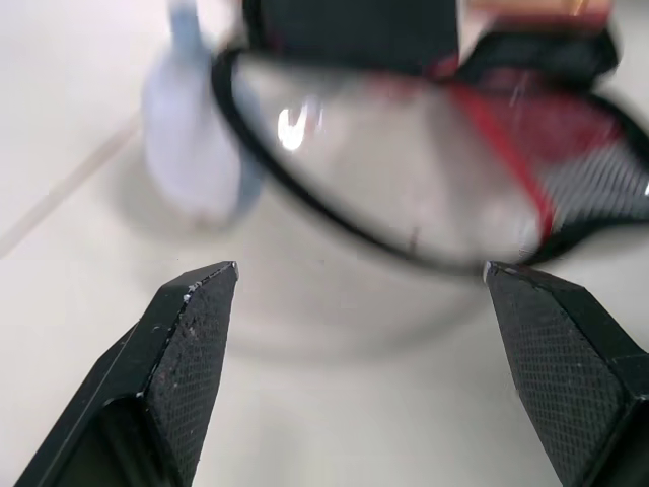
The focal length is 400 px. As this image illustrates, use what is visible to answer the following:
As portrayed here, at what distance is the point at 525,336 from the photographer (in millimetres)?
82

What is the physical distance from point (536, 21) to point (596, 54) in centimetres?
4.7

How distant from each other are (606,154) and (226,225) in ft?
0.744

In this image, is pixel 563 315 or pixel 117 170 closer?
pixel 563 315

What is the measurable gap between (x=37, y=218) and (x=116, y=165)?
0.050 meters

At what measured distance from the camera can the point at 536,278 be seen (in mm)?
80

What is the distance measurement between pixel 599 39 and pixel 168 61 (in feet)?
0.929

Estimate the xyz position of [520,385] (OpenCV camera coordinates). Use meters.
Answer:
(0.042, 0.030, 0.085)

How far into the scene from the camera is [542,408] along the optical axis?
2.98 inches

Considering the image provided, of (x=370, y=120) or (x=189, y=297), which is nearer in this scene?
(x=189, y=297)

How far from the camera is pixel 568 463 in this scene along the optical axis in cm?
6.8

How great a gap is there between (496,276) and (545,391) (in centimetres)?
2.7

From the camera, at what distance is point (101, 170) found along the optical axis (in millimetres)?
228

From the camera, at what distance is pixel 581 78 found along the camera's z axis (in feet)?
0.847

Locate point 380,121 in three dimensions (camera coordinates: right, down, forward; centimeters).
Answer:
(3.5, -7.8, 24.9)

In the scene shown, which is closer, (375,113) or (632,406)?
(632,406)

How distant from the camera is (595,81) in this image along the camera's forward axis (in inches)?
10.24

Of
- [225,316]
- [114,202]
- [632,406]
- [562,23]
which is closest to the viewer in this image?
[632,406]

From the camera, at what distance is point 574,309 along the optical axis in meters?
0.069

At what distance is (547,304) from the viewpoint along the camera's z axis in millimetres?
74

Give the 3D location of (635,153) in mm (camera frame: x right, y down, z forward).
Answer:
(188, -56, 239)

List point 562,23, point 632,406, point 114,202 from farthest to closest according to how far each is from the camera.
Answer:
point 562,23
point 114,202
point 632,406

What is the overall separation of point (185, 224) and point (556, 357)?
180 millimetres
